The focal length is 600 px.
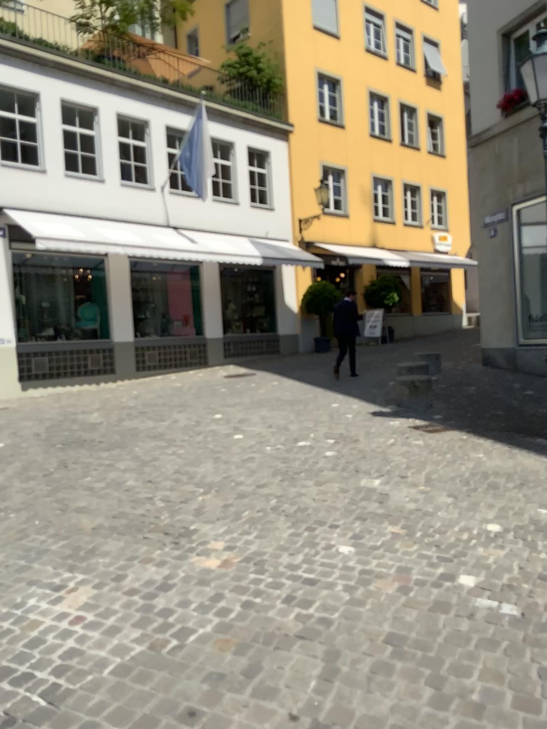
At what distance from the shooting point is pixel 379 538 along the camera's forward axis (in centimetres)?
363

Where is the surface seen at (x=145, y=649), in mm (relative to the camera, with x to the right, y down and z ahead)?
(-564, 1253, 2609)

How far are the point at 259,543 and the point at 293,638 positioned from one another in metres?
1.06

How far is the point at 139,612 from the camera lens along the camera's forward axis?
9.57 ft

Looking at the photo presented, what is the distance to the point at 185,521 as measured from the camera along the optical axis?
4.13 meters

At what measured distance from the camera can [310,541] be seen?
365cm

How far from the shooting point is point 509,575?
10.2ft

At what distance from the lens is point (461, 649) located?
250 cm

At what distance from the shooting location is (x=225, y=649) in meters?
2.57

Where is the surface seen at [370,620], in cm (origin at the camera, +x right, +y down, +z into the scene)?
(44, 118, 274)

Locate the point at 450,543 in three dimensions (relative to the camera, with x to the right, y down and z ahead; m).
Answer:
(1.03, 1.06, 3.50)

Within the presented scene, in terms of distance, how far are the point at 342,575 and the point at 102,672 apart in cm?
130

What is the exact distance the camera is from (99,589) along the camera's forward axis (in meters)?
3.16

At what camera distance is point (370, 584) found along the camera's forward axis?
3.08 metres
